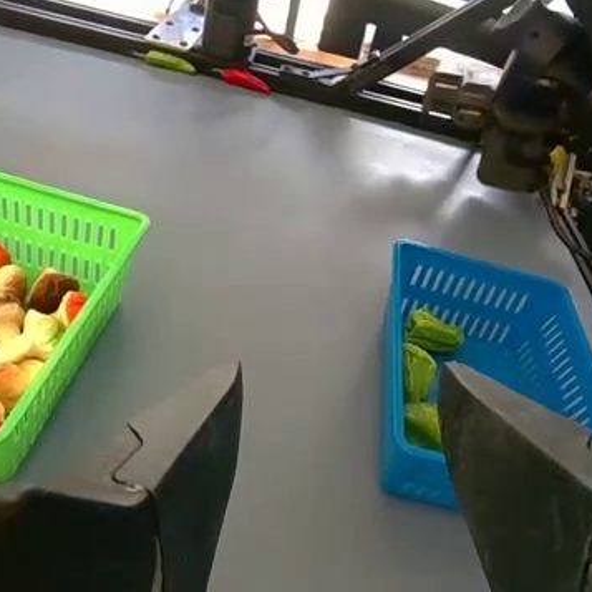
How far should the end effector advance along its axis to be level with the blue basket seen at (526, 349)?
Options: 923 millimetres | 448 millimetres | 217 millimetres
217 millimetres
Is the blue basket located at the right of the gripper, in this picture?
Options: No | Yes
Yes
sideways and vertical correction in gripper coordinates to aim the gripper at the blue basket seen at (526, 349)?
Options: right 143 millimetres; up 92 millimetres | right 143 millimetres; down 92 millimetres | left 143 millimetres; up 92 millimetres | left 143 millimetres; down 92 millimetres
right 143 millimetres; down 92 millimetres
